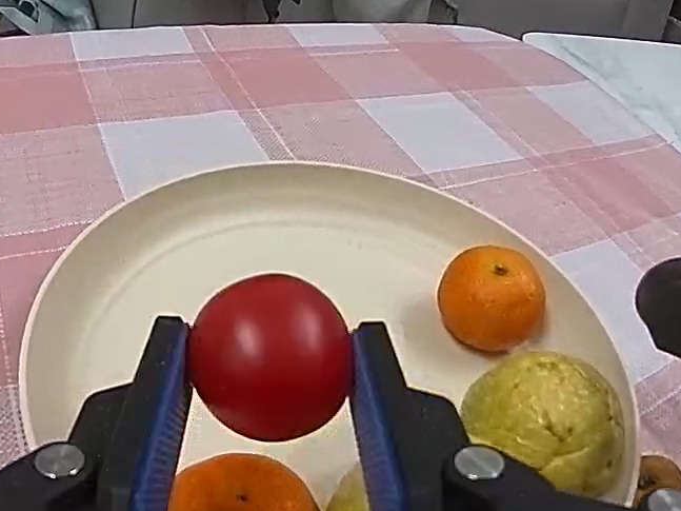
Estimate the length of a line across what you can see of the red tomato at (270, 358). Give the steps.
True size ≈ 3.1 cm
Edges: (270, 274), (270, 440)
Apparent size = 440 − 274 = 166 px
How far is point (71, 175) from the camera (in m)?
0.285
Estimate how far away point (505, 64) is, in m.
0.469
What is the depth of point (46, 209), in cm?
26.3
